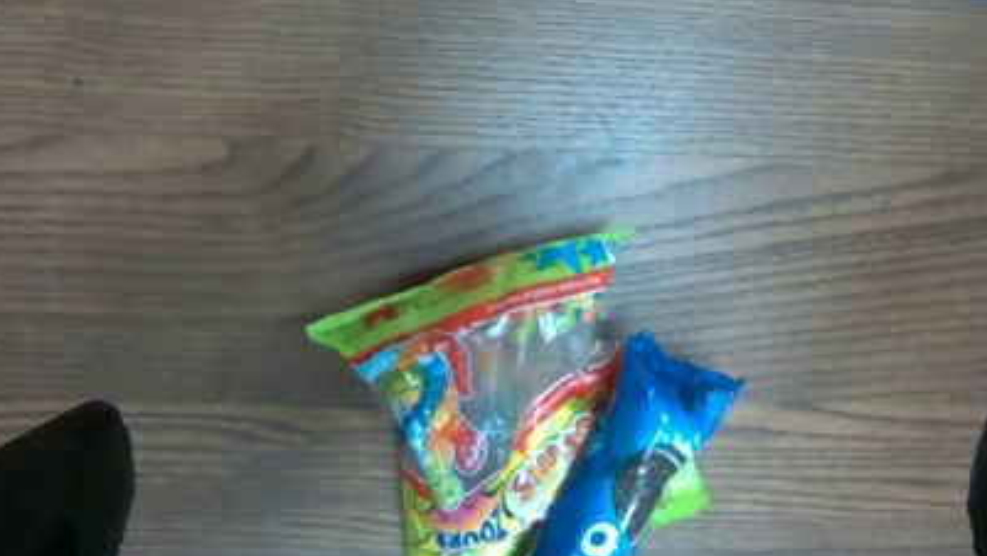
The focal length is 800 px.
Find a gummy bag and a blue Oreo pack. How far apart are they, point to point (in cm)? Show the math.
Gummy bag: at (478, 350), depth ≈ 32.8 cm
Blue Oreo pack: at (675, 397), depth ≈ 34.2 cm
Gap in the image plane ≈ 8.6 cm
Depth gap = 34.2 − 32.8 = 1.4 cm
Distance = √(gap in the image plane² + depth gap²) = √(8.6² + 1.4²) = 8.7 cm
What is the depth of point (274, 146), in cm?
37.7
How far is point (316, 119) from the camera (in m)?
0.380
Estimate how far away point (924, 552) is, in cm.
40.5
